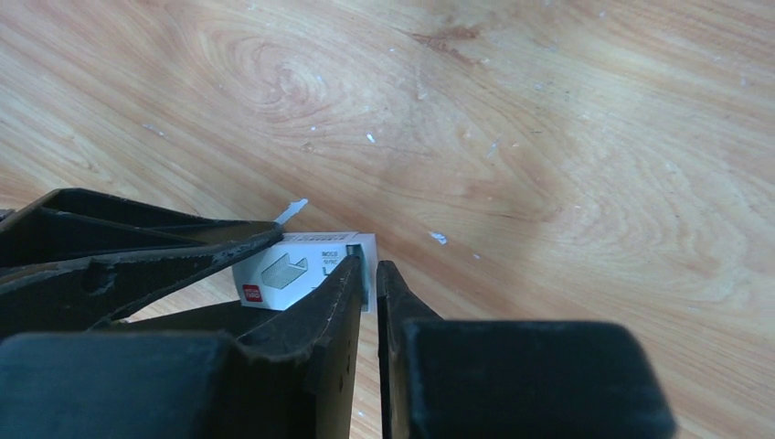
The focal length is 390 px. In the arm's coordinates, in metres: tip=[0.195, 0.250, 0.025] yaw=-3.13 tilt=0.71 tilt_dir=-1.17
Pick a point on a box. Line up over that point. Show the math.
Box: pixel (278, 274)
Going straight down, the gripper lands at: (379, 254)
Error right in the picture ≈ -0.038 m
Error up in the picture ≈ -0.008 m
Picture right, in the arm's axes = (cos(yaw), sin(yaw)) = (cos(-3.13), sin(-3.13)) = (-1.000, -0.012)
Picture up, in the arm's axes = (-sin(yaw), cos(yaw)) = (0.012, -1.000)
Move = error right · picture right + error up · picture up = -0.038 · (-1.000, -0.012) + (-0.008) · (0.012, -1.000) = (0.038, 0.008) m
Target = tip + move = (0.195, 0.250) + (0.038, 0.008) = (0.233, 0.258) m
Distance to move = √(0.038² + 0.008²) = 0.039 m
Lined up to begin with (within 0.02 m)? 0.039 ≥ 0.02, so no
